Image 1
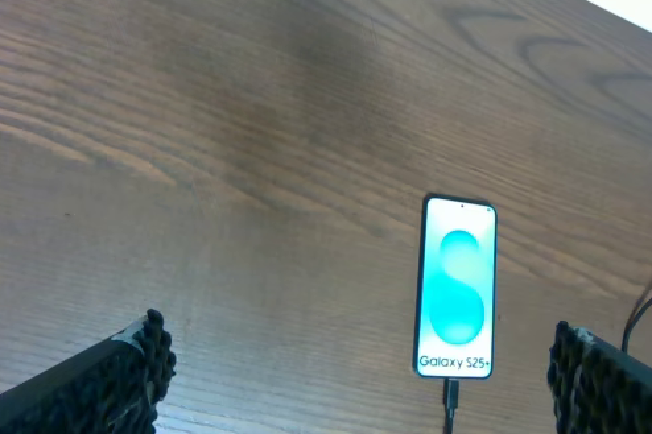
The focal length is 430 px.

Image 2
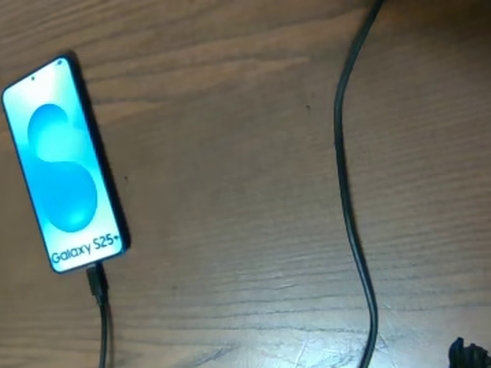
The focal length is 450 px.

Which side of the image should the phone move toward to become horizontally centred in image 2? right
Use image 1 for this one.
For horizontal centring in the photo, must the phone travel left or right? left
